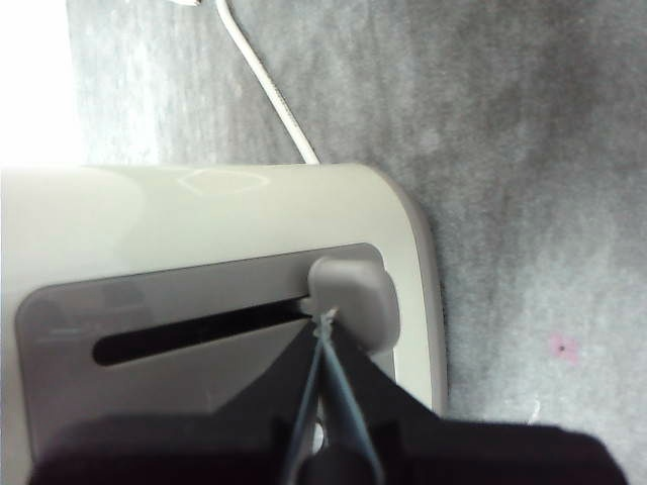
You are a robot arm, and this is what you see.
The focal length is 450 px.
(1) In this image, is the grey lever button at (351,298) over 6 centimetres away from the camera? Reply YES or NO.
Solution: YES
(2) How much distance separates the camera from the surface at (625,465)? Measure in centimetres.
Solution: about 15.2 centimetres
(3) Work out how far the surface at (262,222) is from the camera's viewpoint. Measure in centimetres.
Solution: about 14.8 centimetres
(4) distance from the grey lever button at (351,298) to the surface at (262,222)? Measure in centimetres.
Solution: about 3.8 centimetres
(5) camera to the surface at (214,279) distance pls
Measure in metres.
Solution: about 0.130 metres
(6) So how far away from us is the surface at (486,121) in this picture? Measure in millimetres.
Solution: about 180 millimetres
